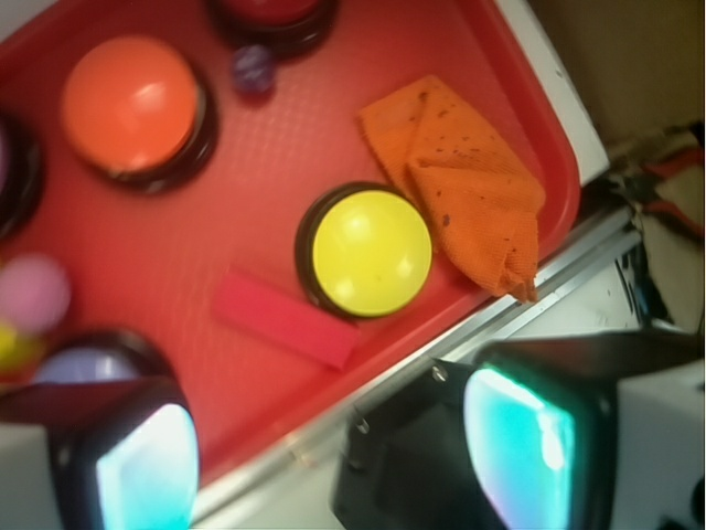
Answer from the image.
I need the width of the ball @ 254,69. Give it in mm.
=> 25 millimeters.
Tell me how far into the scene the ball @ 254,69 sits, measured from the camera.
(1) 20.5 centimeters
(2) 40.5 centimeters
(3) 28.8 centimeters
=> 1
